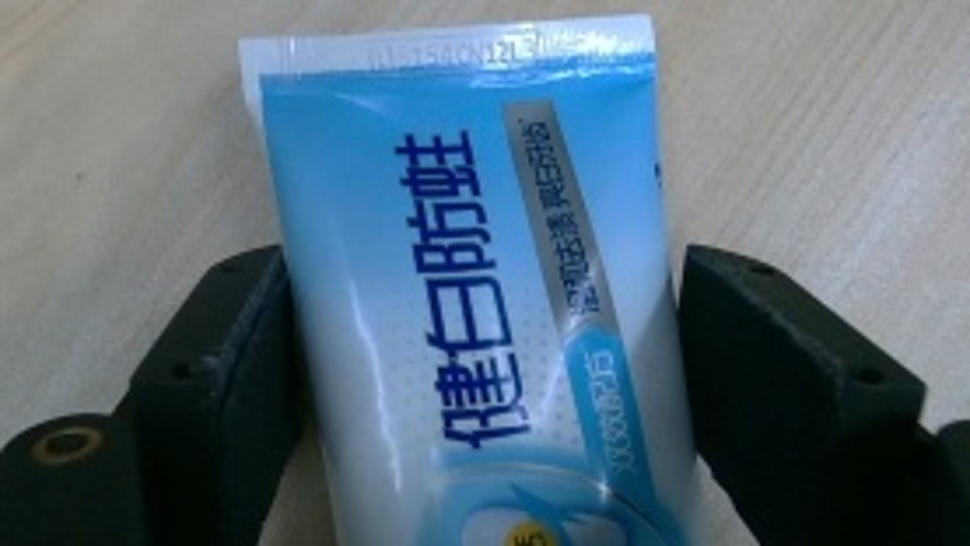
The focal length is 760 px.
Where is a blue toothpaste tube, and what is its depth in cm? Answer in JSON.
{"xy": [463, 138], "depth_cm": 10.2}
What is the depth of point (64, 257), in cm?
11.2
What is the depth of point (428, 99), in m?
0.10
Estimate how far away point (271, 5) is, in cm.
11.9
